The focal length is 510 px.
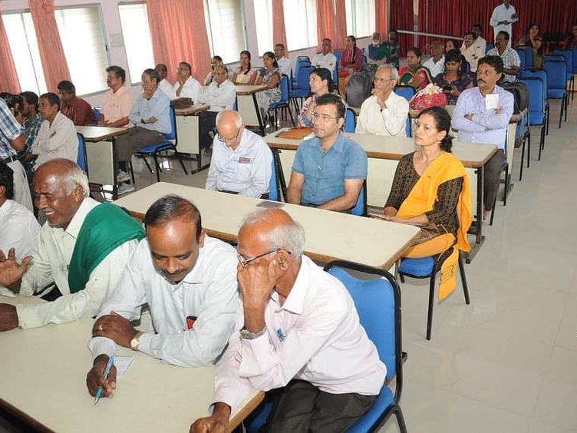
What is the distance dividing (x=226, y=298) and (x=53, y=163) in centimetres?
101

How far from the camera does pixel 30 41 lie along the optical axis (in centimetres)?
755

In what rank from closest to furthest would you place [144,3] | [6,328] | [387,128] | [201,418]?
[201,418], [6,328], [387,128], [144,3]

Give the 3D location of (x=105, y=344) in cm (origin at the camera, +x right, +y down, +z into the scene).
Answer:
(-62, 43, 172)

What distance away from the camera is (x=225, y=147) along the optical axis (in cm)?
383

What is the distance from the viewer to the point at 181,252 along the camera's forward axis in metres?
1.73

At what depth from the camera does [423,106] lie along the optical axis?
5266 millimetres

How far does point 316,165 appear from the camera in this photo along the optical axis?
3.46m

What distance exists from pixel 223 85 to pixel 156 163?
1.89 m

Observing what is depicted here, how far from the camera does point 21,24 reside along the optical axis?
292 inches

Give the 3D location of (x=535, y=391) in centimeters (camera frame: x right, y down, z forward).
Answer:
(119, 85, 253)

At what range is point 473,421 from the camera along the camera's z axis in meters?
2.37

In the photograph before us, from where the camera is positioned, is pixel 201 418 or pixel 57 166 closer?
pixel 201 418

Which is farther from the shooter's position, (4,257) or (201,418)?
(4,257)

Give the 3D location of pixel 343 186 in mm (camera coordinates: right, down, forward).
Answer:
(365, -202, 3439)

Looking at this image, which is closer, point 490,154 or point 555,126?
point 490,154

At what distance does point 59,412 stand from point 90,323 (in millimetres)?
505

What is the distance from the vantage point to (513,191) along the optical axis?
5172mm

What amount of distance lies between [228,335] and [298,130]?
10.3 ft

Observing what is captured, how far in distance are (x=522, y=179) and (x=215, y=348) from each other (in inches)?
184

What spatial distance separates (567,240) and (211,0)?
8.51 meters

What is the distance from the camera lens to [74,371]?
1.68 m

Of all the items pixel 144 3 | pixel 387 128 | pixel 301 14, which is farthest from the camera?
pixel 301 14
